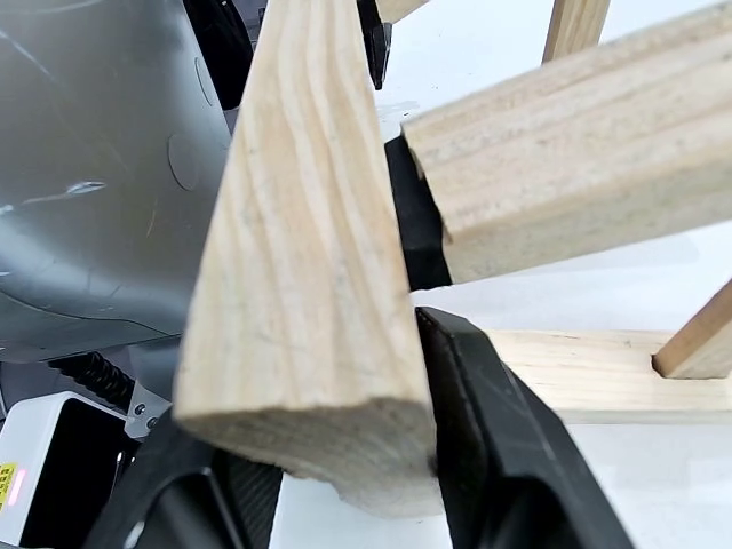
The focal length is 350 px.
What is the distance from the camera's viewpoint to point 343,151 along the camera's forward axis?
2.61 inches

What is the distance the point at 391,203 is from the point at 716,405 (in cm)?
16.5

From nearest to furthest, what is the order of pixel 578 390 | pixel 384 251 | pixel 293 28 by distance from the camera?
pixel 384 251, pixel 293 28, pixel 578 390

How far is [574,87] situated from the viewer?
2.52 inches

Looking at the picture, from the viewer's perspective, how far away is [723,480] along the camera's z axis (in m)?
0.14

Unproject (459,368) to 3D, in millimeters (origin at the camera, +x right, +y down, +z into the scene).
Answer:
(17, 12, 60)

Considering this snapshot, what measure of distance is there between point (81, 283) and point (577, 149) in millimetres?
131

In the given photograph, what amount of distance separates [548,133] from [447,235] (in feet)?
0.08

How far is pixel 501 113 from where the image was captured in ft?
0.22

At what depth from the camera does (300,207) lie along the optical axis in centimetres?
6.2

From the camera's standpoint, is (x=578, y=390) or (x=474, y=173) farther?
(x=578, y=390)

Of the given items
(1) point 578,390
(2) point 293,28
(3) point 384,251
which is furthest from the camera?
(1) point 578,390

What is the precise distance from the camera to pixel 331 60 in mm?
80

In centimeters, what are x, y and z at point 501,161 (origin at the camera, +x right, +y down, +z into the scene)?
(2.5, -2.4, 6.2)

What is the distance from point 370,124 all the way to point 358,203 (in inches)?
0.79

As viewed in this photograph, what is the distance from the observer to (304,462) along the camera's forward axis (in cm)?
6.3

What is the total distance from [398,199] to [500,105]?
26 millimetres

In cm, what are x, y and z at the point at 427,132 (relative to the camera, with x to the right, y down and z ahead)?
(1.3, -3.4, 7.1)

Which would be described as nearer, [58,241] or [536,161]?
[536,161]

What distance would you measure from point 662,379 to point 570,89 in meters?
0.14

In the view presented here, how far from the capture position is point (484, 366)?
0.06 metres

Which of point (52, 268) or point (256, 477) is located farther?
point (52, 268)

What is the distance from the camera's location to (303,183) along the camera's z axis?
64 mm
